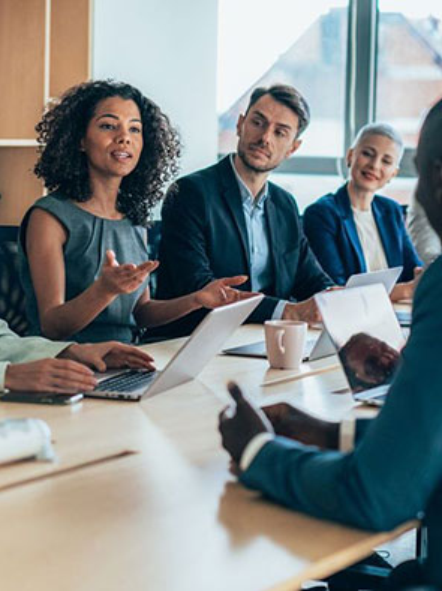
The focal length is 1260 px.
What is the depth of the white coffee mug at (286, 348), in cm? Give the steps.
Edges: (286, 320), (286, 370)
Real size ≈ 11.2 cm
Apparent size = 370 - 320 = 50 px
Depth = focal length · real size / apparent size = 1260 · 11.2 / 50 = 282.2 cm
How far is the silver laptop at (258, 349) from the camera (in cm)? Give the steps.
Edges: (223, 354), (331, 339)
Real size ≈ 26.3 cm
Apparent size = √((331 - 223)² + (354 - 339)²) = 109 px
Depth = focal length · real size / apparent size = 1260 · 26.3 / 109 = 304.0 cm
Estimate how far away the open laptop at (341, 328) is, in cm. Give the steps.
Edges: (340, 289), (386, 392)
Real size ≈ 22.7 cm
Apparent size = √((386 - 340)² + (392 - 289)²) = 113 px
Depth = focal length · real size / apparent size = 1260 · 22.7 / 113 = 253.1 cm
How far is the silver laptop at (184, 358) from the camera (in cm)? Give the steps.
Edges: (92, 397), (263, 295)
Real size ≈ 39.5 cm
Apparent size = √((263 - 92)² + (397 - 295)²) = 199 px
Depth = focal length · real size / apparent size = 1260 · 39.5 / 199 = 250.1 cm
